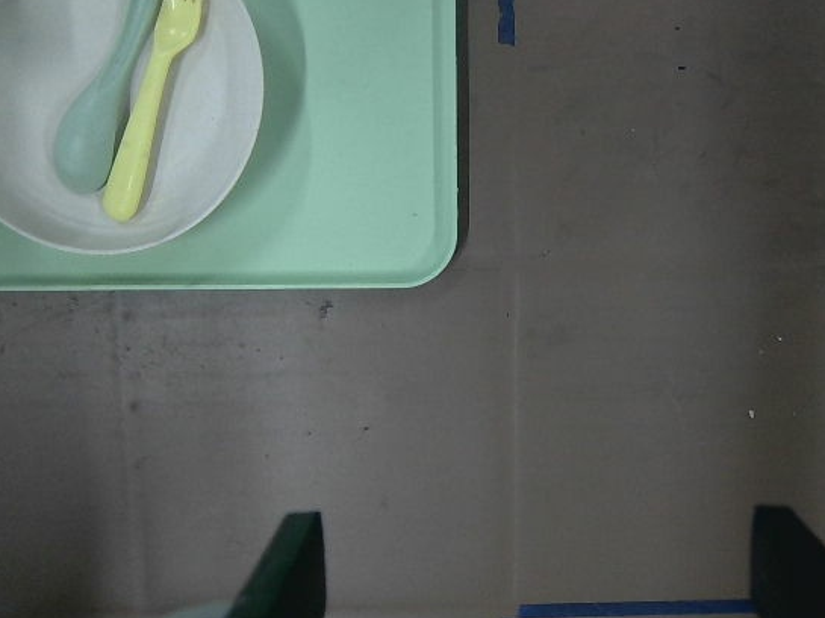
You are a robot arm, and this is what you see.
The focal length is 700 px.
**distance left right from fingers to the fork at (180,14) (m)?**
left by 0.190 metres

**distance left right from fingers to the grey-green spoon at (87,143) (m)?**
left by 0.252 metres

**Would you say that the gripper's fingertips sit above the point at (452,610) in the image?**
yes

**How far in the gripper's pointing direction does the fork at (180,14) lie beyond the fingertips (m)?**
about 0.269 metres

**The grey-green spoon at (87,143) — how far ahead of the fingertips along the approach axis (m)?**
about 0.274 metres

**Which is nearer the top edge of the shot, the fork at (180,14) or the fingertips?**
the fork at (180,14)

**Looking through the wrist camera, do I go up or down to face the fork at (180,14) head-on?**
up

